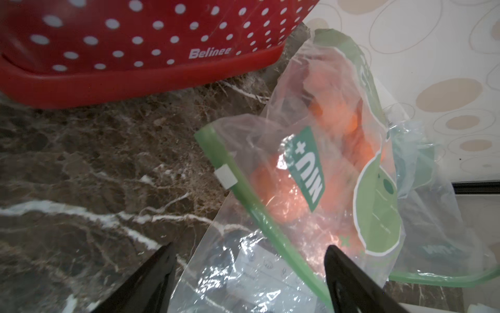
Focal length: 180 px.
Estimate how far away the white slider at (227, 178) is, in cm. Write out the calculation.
True size ≈ 1.4 cm
Edge pixels: (219, 167), (232, 186)
Apparent size = √((232 - 219)² + (186 - 167)²) = 23 px
Depth = focal length × true size / apparent size = 180 × 1.4 / 23 = 11.0 cm
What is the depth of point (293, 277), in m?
0.22
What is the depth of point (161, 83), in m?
0.16
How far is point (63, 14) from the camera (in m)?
0.08
